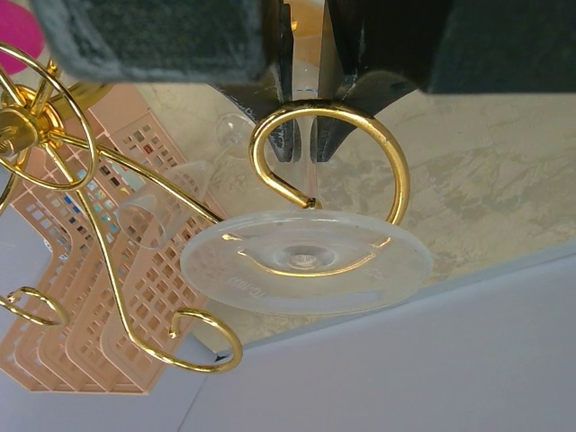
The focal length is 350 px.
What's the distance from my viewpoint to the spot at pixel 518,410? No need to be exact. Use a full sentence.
The spot at pixel 518,410 has a depth from the camera of 352 mm.
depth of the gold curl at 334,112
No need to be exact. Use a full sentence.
From where the picture was taken, the gold curl at 334,112 is about 88 mm away.
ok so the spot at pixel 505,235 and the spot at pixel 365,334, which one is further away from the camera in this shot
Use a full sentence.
Depth comparison of the spot at pixel 505,235 and the spot at pixel 365,334: the farther is the spot at pixel 365,334.
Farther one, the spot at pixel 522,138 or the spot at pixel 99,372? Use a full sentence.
Seen from the camera, of the spot at pixel 522,138 and the spot at pixel 99,372 the further one is the spot at pixel 99,372.
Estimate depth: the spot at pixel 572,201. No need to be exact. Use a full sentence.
In this image, the depth of the spot at pixel 572,201 is roughly 383 mm.
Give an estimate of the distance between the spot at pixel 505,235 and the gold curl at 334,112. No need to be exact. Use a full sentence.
The Euclidean distance from the spot at pixel 505,235 to the gold curl at 334,112 measures 438 mm.
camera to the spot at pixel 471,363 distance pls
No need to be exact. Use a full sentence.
In this image, the depth of the spot at pixel 471,363 is roughly 424 mm.
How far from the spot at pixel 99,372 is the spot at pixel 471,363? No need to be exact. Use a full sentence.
A straight line from the spot at pixel 471,363 to the spot at pixel 99,372 would be 457 mm long.
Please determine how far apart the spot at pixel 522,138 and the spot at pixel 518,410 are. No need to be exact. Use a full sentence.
The distance from the spot at pixel 522,138 to the spot at pixel 518,410 is 281 mm.
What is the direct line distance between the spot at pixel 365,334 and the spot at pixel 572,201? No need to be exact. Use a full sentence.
distance from the spot at pixel 365,334 to the spot at pixel 572,201 is roughly 351 mm
